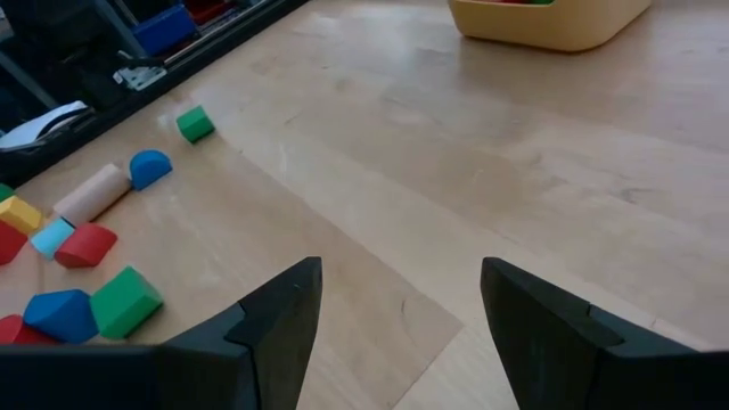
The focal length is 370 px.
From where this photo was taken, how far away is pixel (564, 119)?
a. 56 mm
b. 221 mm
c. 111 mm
b. 221 mm
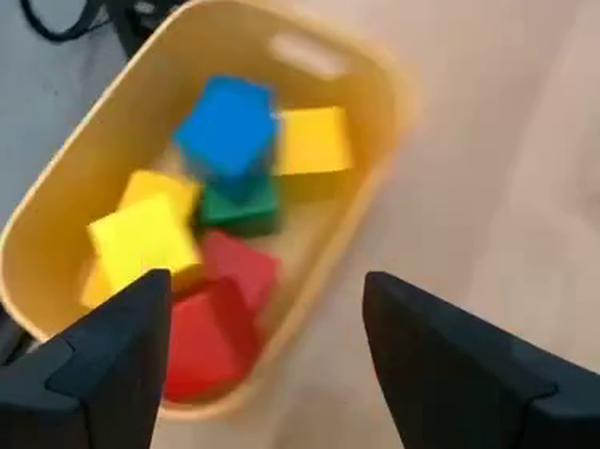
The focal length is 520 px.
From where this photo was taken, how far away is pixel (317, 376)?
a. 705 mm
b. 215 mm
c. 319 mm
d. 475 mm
b. 215 mm
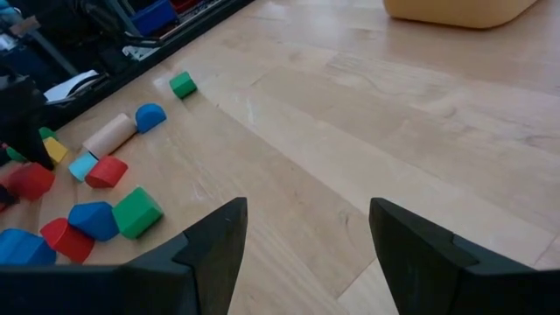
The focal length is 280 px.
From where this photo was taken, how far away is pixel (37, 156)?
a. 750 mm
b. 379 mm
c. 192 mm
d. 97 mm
b. 379 mm
